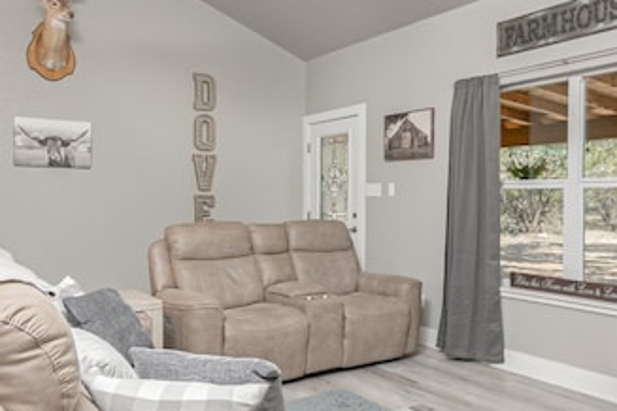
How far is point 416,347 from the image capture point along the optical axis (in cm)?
448

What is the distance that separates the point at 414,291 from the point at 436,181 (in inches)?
36.5

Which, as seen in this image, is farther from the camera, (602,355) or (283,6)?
(283,6)

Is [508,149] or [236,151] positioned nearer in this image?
[508,149]

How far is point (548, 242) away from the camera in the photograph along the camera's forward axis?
4.06m

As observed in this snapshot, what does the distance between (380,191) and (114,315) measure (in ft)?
11.1

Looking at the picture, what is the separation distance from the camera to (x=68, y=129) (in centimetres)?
510

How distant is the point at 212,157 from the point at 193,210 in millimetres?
545

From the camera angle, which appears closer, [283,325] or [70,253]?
[283,325]

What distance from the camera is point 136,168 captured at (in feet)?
17.7

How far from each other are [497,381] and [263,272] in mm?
1849

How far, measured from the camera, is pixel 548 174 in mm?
4086

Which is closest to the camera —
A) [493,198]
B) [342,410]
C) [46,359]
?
[46,359]

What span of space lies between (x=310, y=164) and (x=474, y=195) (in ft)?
7.53

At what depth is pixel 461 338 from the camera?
4300 millimetres

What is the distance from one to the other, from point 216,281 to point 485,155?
2.12 metres

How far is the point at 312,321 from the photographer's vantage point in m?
3.96

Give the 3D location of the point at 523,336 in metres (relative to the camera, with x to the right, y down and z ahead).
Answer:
(1.48, 0.90, 4.03)

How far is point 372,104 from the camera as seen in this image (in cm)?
539

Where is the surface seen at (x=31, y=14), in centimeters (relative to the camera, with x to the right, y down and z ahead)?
(-226, -156, 495)

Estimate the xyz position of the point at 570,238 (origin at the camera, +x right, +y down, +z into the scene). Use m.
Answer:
(1.74, 0.22, 3.90)

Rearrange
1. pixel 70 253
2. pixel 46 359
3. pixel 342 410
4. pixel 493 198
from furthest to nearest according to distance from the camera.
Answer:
1. pixel 70 253
2. pixel 493 198
3. pixel 342 410
4. pixel 46 359

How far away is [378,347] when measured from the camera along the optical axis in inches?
166
